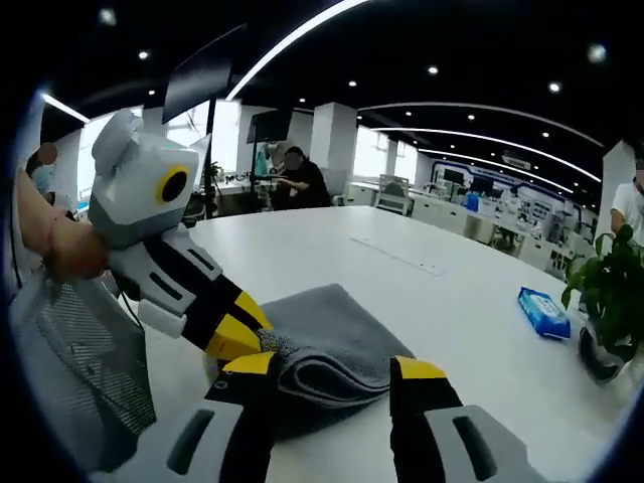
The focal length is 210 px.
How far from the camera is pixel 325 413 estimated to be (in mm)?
158

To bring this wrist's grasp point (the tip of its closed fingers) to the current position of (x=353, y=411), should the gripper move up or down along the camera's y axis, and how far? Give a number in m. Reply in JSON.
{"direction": "down", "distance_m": 0.094}

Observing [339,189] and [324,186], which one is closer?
[324,186]

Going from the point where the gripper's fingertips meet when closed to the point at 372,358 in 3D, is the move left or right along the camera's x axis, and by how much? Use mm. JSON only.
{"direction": "right", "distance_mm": 31}

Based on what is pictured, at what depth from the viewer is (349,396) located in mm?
144

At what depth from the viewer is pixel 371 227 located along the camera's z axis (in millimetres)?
824

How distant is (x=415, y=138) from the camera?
5.09 m

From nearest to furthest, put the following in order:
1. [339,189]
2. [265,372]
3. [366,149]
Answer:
1. [265,372]
2. [339,189]
3. [366,149]

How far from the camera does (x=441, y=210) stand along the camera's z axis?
2.35 m

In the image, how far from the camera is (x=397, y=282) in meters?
0.42

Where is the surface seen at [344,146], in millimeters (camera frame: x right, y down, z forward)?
(279, -2165, 3804)

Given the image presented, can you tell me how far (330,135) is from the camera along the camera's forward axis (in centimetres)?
349.2

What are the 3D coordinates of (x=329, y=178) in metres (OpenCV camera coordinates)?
(-0.012, -0.907, 2.386)

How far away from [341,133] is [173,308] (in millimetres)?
4285

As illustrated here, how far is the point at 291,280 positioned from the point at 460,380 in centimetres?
32.3

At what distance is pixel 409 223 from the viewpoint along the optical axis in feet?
3.29

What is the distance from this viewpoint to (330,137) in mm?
3507

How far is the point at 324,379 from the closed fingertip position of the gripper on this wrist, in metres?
0.04

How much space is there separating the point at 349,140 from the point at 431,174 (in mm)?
3193

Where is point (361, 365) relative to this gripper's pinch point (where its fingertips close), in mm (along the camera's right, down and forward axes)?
(18, 48, 50)

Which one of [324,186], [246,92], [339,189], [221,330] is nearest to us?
[221,330]

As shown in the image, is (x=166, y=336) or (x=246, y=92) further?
(x=246, y=92)

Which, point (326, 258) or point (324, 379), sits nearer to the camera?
point (324, 379)

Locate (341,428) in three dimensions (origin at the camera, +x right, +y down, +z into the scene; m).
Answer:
(0.010, 0.156, 0.144)

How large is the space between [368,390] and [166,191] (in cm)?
21.0

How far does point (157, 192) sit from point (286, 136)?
1.84 m

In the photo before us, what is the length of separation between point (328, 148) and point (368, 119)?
1.90m
